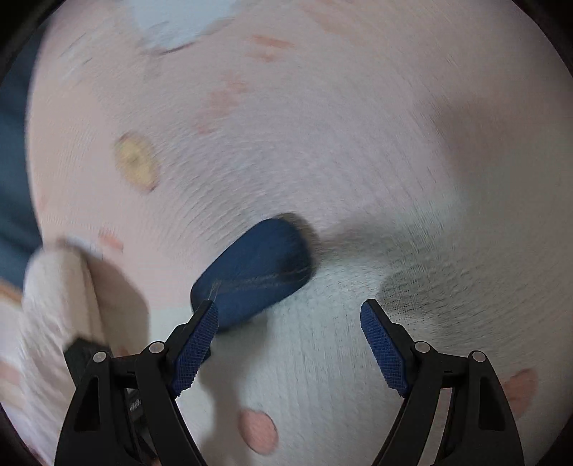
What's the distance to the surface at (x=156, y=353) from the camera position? 67 millimetres.
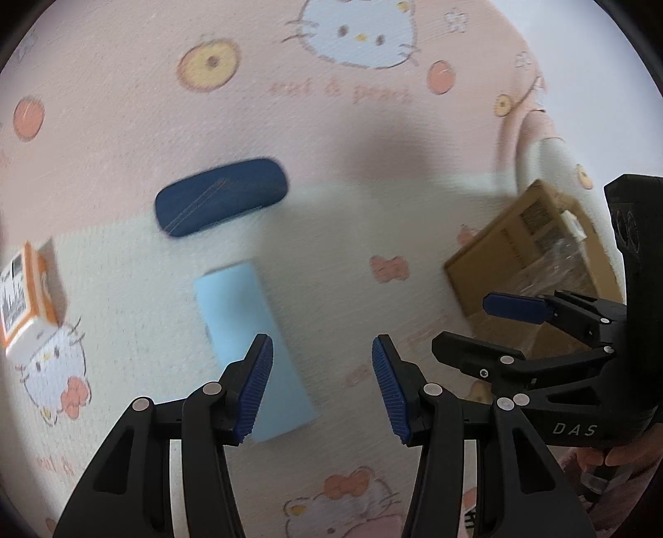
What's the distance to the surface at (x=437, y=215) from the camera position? 385 millimetres.
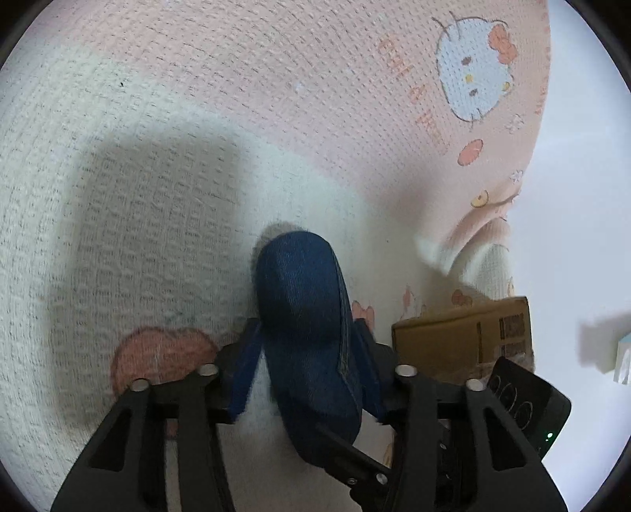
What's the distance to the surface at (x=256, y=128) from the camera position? 156 millimetres.
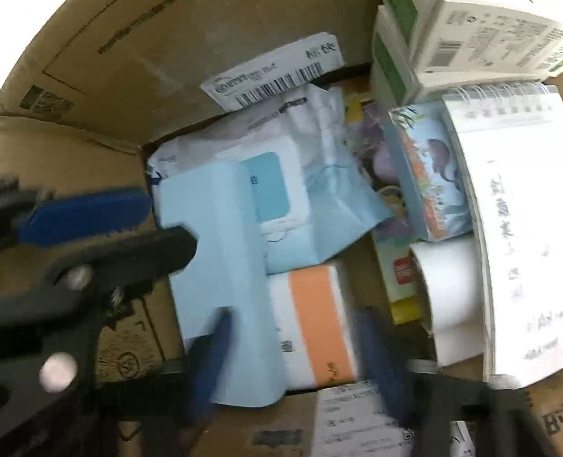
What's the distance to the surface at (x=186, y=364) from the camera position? 72 millimetres.
